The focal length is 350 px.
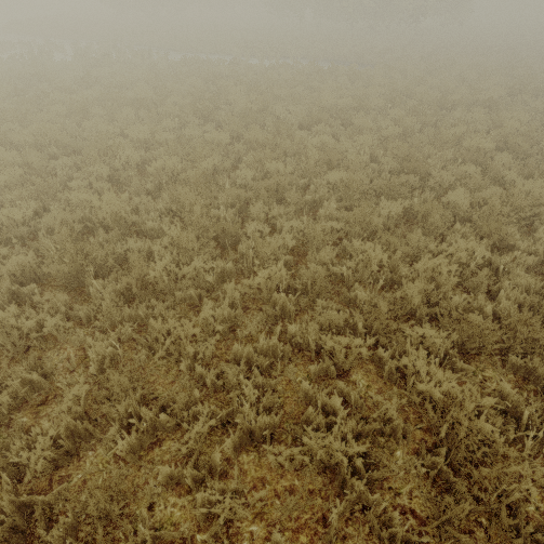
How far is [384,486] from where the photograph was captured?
3.15m

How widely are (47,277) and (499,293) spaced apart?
258 inches

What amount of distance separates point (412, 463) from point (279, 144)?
704 cm

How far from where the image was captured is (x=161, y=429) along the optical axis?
3.48m

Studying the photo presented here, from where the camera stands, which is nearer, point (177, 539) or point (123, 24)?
point (177, 539)

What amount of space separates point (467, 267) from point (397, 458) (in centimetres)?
321

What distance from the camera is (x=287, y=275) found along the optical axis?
4829mm

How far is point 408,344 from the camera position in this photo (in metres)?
3.57

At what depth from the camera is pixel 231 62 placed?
17355mm

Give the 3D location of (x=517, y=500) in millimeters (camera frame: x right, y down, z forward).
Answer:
(2130, 1968, 3058)

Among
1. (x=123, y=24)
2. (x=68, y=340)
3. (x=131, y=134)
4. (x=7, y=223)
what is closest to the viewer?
(x=68, y=340)

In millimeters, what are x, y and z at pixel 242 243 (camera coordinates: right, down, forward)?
(-451, -451, 5395)

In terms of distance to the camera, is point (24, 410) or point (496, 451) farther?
point (24, 410)

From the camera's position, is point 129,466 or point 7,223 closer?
point 129,466

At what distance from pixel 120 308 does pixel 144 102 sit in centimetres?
1000

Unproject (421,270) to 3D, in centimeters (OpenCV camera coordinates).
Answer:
(208, -2, 476)

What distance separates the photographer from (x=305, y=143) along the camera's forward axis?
344 inches

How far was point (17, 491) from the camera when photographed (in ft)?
10.3

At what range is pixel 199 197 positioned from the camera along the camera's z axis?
6.06 meters

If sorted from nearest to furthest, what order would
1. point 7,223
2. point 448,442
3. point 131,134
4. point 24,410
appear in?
1. point 448,442
2. point 24,410
3. point 7,223
4. point 131,134

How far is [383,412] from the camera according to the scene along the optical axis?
3.38 metres

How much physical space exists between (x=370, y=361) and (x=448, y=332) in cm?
93

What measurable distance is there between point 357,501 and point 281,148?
721 centimetres
